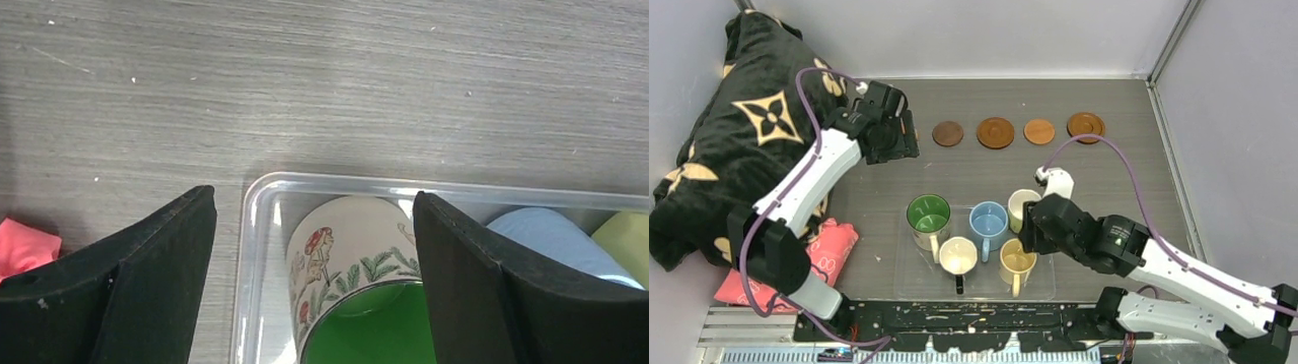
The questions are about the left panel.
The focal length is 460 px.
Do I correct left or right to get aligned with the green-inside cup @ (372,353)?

With the gripper as reference, the green-inside cup @ (372,353) sits to the right.

